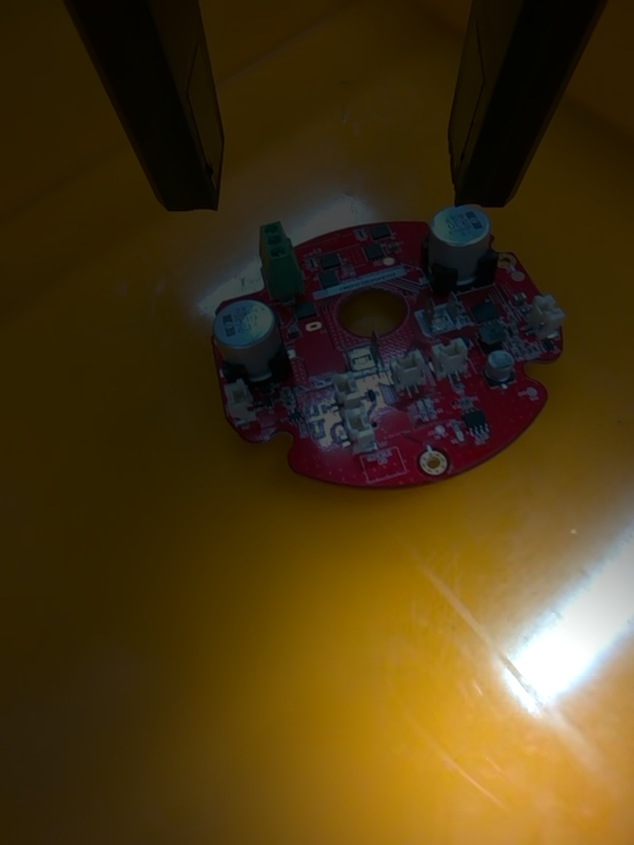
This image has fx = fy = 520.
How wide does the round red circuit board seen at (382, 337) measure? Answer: 9.3 cm.
